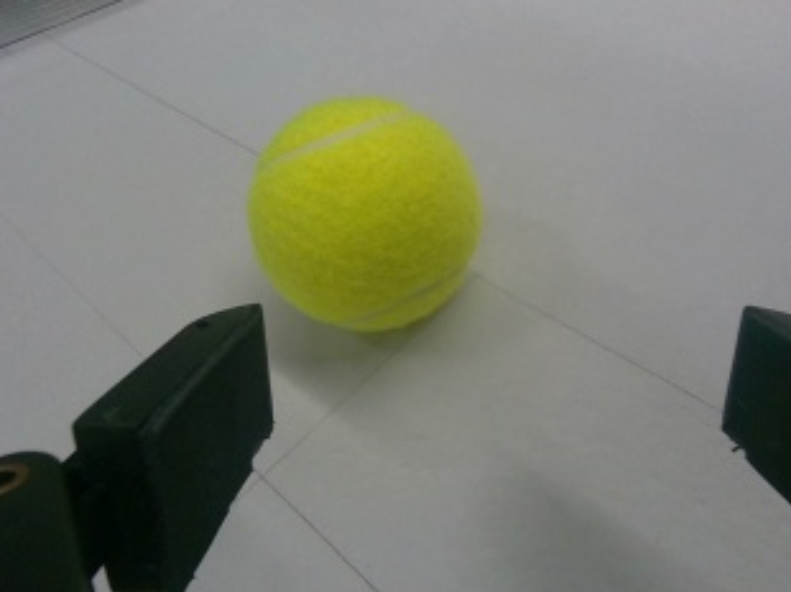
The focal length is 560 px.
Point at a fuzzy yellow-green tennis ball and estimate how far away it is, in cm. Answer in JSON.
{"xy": [361, 200], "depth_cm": 13.3}
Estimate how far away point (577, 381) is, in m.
0.162
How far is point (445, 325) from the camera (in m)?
0.179
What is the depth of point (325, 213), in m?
0.134
